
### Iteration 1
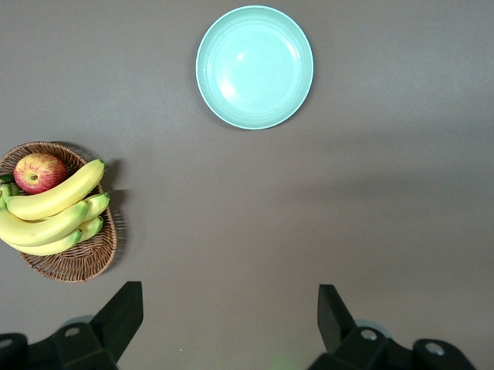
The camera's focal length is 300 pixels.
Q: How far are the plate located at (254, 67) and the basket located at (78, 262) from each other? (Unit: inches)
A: 20.3 inches
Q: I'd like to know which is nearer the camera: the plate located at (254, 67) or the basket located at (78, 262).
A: The plate
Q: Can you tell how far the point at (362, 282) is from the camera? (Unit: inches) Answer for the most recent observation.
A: 24.4 inches

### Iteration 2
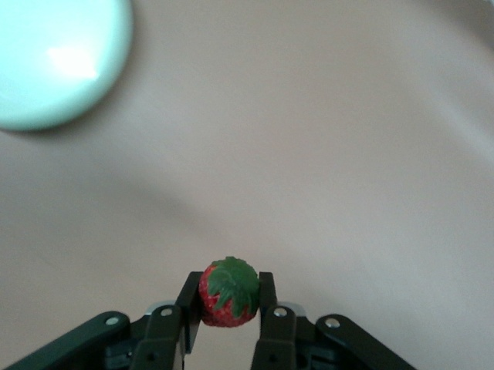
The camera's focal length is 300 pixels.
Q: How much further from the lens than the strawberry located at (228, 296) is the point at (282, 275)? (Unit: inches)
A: 6.8 inches
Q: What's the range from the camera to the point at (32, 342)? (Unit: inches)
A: 11.4 inches
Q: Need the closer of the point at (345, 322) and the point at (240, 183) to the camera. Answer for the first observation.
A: The point at (345, 322)

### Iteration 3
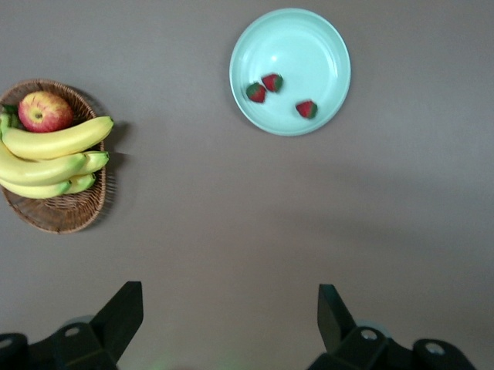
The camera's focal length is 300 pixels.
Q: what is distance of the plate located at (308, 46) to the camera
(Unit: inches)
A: 19.8 inches
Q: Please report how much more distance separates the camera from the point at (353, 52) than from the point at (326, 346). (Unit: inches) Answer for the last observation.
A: 14.8 inches
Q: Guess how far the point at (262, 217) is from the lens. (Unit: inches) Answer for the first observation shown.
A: 23.2 inches
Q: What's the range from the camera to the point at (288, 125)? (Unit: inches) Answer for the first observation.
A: 21.6 inches
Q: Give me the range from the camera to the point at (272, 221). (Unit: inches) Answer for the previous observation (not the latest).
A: 11.7 inches
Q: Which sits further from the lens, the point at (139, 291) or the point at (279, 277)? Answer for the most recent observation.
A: The point at (279, 277)
